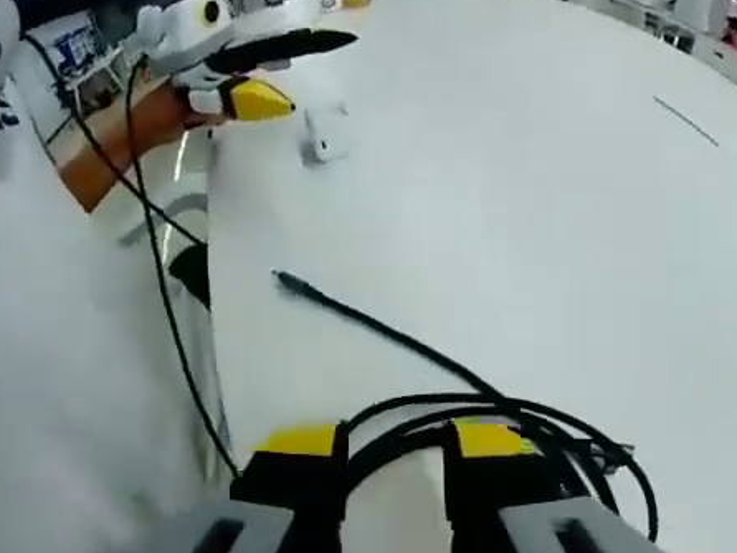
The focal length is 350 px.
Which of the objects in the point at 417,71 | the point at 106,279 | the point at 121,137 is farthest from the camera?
the point at 417,71

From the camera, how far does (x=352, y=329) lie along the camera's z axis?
7.20 inches

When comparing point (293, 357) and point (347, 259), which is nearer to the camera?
point (293, 357)

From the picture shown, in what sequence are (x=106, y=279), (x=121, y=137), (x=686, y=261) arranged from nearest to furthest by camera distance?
(x=686, y=261)
(x=106, y=279)
(x=121, y=137)

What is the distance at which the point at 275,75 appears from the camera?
454mm

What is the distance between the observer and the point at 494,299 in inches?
7.14

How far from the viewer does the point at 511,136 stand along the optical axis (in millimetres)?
275

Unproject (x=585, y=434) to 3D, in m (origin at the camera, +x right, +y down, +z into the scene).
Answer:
(0.099, 0.075, 0.127)

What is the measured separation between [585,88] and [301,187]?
378 millimetres

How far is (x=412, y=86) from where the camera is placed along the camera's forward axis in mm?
357

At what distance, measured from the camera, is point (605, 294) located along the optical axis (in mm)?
171

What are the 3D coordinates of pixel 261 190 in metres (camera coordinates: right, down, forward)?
(-0.087, -0.069, 0.269)

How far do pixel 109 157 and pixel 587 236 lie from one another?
40.1cm

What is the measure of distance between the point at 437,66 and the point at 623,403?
0.432 metres

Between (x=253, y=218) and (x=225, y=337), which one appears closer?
(x=225, y=337)

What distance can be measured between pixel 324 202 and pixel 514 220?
0.437ft

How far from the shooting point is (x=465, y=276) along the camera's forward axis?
7.60 inches

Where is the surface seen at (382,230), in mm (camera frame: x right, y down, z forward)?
(9, -30, 223)

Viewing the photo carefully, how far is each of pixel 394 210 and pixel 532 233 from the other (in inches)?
3.69

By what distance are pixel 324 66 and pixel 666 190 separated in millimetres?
459

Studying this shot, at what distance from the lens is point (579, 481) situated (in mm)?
111

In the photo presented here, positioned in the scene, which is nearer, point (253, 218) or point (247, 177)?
point (253, 218)

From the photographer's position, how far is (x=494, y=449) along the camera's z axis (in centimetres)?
8.4
